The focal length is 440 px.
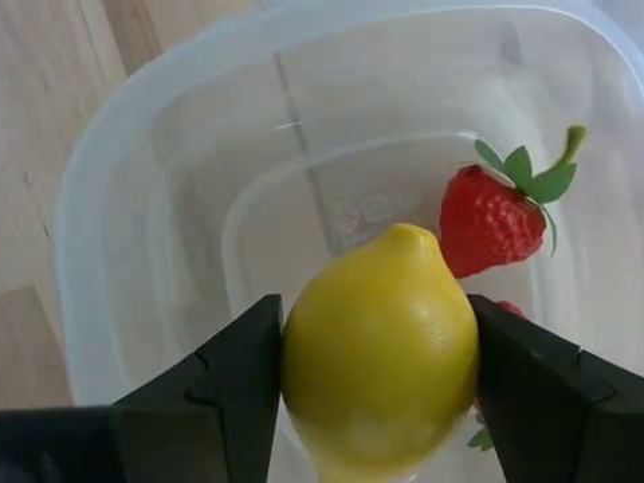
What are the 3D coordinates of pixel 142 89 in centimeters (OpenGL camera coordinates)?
(-5.4, 4.6, -13.4)

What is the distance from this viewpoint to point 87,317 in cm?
13.7

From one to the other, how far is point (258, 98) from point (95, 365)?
0.098m

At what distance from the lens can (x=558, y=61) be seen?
0.513 ft

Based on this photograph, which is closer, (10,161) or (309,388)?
(309,388)

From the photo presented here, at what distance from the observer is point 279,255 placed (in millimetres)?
145

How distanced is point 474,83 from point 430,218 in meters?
0.050

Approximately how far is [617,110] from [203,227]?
6.34 inches

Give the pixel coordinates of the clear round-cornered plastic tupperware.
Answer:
(132, 201)

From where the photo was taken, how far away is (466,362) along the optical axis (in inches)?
3.31

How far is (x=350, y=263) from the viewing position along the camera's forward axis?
0.091 m

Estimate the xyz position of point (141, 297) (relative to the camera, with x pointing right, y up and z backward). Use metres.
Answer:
(-0.056, -0.017, -0.139)

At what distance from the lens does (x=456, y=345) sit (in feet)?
0.271

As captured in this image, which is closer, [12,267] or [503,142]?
[12,267]

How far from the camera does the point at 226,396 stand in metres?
0.065

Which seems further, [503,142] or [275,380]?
[503,142]

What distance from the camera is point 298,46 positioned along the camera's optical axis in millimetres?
140
